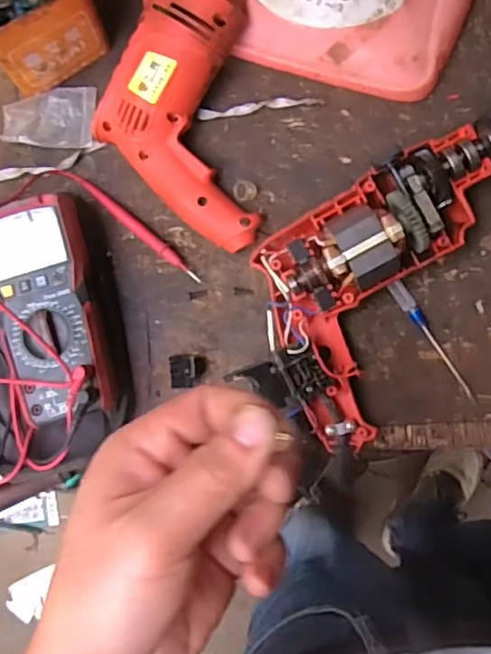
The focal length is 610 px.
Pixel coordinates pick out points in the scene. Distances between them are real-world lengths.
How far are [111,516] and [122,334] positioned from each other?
0.323 m

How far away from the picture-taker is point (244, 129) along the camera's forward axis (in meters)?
0.534

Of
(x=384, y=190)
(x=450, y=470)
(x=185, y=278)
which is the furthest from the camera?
(x=450, y=470)

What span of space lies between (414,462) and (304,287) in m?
0.889

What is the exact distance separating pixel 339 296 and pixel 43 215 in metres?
0.268

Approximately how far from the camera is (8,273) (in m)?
0.524

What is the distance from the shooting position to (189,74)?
1.640ft

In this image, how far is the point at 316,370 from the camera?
1.567 ft

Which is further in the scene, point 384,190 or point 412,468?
point 412,468

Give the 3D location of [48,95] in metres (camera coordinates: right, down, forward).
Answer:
(-0.180, -0.211, 0.549)

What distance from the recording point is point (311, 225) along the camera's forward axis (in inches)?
19.12

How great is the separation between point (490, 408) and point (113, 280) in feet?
1.098

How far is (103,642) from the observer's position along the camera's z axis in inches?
8.58

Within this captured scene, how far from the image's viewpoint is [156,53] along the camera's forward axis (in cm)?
49.3

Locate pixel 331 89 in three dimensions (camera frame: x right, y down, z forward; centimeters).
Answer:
(7.5, -20.6, 52.7)

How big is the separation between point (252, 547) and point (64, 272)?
33.0 cm

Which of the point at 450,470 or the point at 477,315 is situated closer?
the point at 477,315

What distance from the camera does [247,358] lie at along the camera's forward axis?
518 millimetres

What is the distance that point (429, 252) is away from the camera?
1.579 feet

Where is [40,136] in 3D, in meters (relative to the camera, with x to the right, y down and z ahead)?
(-0.186, -0.173, 0.546)

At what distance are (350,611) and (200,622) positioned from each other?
0.284 m

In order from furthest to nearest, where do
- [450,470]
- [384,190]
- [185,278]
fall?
[450,470]
[185,278]
[384,190]
